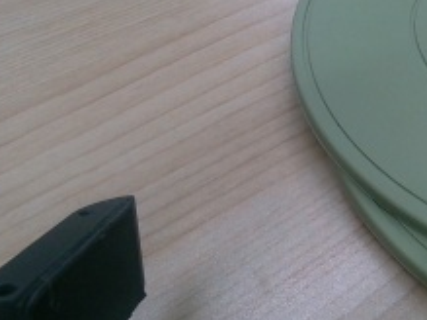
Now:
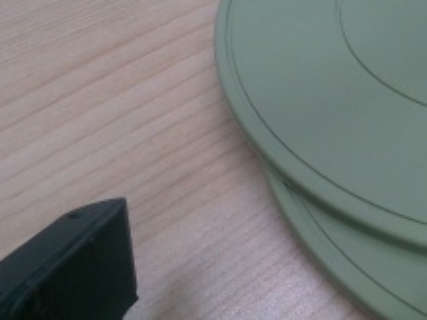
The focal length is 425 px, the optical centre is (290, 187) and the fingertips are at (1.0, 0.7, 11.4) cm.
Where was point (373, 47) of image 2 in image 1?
out of view
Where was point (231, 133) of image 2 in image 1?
[296, 119]
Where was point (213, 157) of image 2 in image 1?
[279, 141]
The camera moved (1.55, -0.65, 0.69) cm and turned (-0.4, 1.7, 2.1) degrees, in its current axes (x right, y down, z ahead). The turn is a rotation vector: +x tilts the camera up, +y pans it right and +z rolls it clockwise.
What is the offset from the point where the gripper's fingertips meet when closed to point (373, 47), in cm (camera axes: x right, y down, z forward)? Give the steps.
Match in image 1: out of view, so can't triangulate
Estimated depth ≈ 11.9 cm
Right of the camera = (x − centre x) × depth / focal length = (373 − 290) × 11.9 / 425 = 2.3 cm
Down from the camera = (y − centre y) × depth / focal length = (47 − 187) × 11.9 / 425 = -3.9 cm
Offset = (right, down, depth) − fingertips = (2.3, -3.9, 11.9) − (1.0, 0.7, 11.4) = (1.3, -4.6, 0.5) cm
Would closing now pinch that exact spot? no
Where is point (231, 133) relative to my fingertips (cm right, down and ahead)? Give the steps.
Match in image 1: (296, 119)
Lens distortion: small
Without the rotation = (296, 119) rotated by (0.4, -1.7, -2.1) degrees = (281, 116)
Disparity in x = 281 − 231 = 50 px
Pixels from centre = 281 − 290 = -9 px
Depth = (focal length × move right − pixels from centre × move ahead) / disparity = (425 × 1.55 − (-9) × 0.69) / 50 = (658.75 − (-6.21)) / 50 = 664.96 / 50 = 13.3 cm
Right of the camera = (x − centre x) × depth / focal length = (231 − 290) × 13.3 / 425 = -1.8 cm
Down from the camera = (y − centre y) × depth / focal length = (133 − 187) × 13.3 / 425 = -1.7 cm
Offset = (right, down, depth) − fingertips = (-1.8, -1.7, 13.3) − (1.0, 0.7, 11.4) = (-2.8, -2.4, 1.9) cm
Would closing now pinch that exact spot? no
